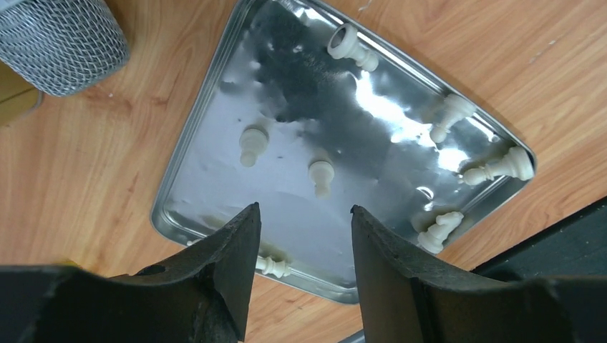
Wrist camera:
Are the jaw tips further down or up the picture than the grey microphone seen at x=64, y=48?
Down
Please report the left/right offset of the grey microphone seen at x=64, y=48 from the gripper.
Left 8.9 centimetres
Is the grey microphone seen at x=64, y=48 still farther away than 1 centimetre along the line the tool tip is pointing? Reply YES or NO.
YES
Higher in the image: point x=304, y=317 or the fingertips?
The fingertips
